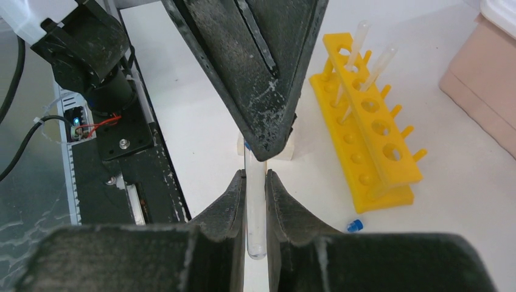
Picture-wise, is the yellow tube rack located at (376,158) up or down from the blue cap located at (355,226)?
(a) down (b) up
-> (b)
Image-frame direction for moving the blue cap located at (355,226) into line with the gripper: left or right?
(a) left (b) right
-> (a)
Gripper fixed: must the yellow tube rack located at (376,158) move left to align with it?
(a) Yes (b) No
-> (a)
